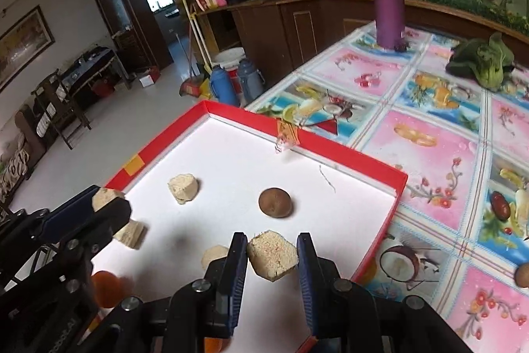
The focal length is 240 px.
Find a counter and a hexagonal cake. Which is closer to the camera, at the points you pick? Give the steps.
Counter: pixel (450, 146), depth ~ 21.1 cm
Hexagonal cake: pixel (272, 254), depth ~ 11.1 cm
Comparison: 11.1 < 21.1
Answer: hexagonal cake
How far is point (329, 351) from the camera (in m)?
0.125
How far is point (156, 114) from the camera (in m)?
2.063
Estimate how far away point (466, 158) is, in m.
0.197
